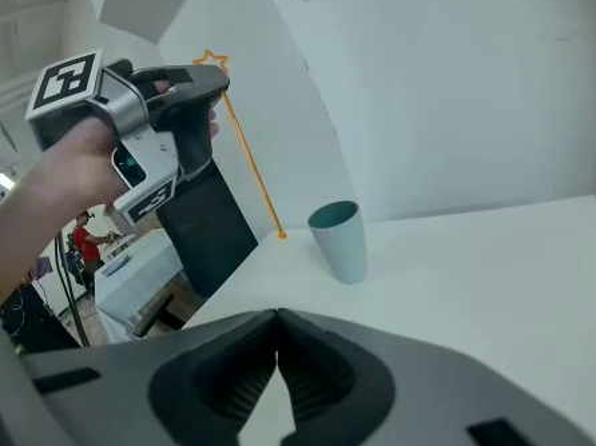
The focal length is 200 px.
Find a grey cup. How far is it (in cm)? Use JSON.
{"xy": [333, 241], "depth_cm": 27.2}
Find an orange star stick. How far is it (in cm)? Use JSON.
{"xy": [207, 54], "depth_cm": 41.6}
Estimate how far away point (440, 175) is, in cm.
34.1
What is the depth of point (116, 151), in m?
0.13
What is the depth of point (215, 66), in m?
0.19
